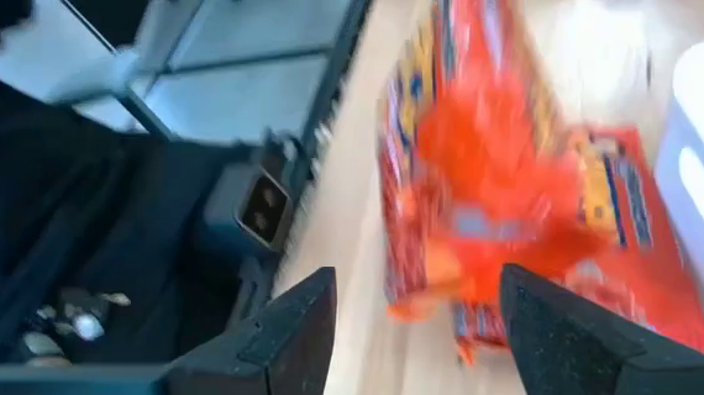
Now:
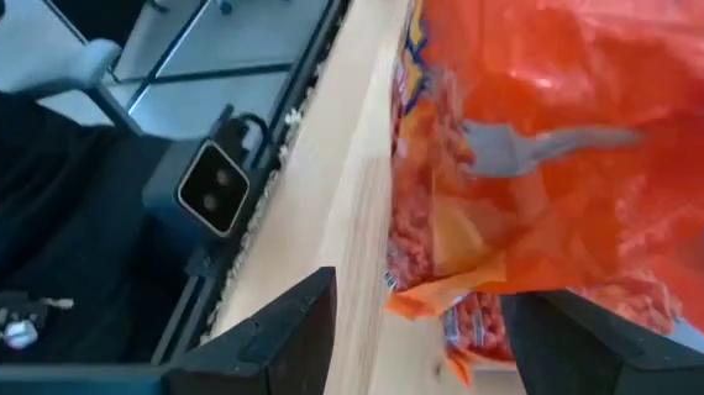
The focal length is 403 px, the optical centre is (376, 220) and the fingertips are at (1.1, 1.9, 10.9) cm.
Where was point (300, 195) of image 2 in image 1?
[336, 208]
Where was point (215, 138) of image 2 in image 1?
[263, 164]
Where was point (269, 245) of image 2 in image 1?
[311, 252]
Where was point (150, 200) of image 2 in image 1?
[211, 221]
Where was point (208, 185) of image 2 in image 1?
[259, 206]
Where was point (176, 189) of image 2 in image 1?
[235, 213]
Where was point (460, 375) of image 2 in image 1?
[467, 359]
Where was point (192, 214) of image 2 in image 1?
[248, 232]
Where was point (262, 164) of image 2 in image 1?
[298, 180]
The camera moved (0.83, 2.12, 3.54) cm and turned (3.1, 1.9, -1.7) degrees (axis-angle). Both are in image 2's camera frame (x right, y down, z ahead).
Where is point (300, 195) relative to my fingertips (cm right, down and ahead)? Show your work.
Same point in image 1: (336, 208)
Lens distortion: small
With the camera's turn undone = (336, 208) rotated by (-3.1, -1.9, 1.7) degrees = (323, 228)
Shift in y = 228 - 195 = 33 px
Pixels from centre = 228 - 220 = 8 px
Depth = (focal length * move down - pixels from centre * move ahead) / shift = (403 * 2.12 - 8 * 3.54) / 33 = (854.36 - 28.32) / 33 = 826.04 / 33 = 25.0 cm
Right of the camera = (x - centre x) * depth / focal length = (300 - 376) * 25.0 / 403 = -4.7 cm
Down from the camera = (y - centre y) * depth / focal length = (195 - 220) * 25.0 / 403 = -1.6 cm
Offset = (right, down, depth) - fingertips = (-4.7, -1.6, 25.0) - (1.1, 1.9, 10.9) = (-5.8, -3.5, 14.1) cm
Is that point where the fingertips would close? no
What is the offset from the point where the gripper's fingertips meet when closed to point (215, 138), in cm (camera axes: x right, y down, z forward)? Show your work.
Same point in image 1: (263, 164)
Lens distortion: small
With the camera's turn undone = (263, 164) rotated by (-3.1, -1.9, 1.7) degrees = (251, 182)
Shift in y = 182 - 138 = 44 px
Pixels from centre = 182 - 220 = -38 px
Depth = (focal length * move down - pixels from centre * move ahead) / shift = (403 * 2.12 - (-38) * 3.54) / 44 = (854.36 - (-134.52)) / 44 = 988.88 / 44 = 22.5 cm
Right of the camera = (x - centre x) * depth / focal length = (215 - 376) * 22.5 / 403 = -9.0 cm
Down from the camera = (y - centre y) * depth / focal length = (138 - 220) * 22.5 / 403 = -4.6 cm
Offset = (right, down, depth) - fingertips = (-9.0, -4.6, 22.5) - (1.1, 1.9, 10.9) = (-10.1, -6.5, 11.6) cm
Is that point where the fingertips would close? no
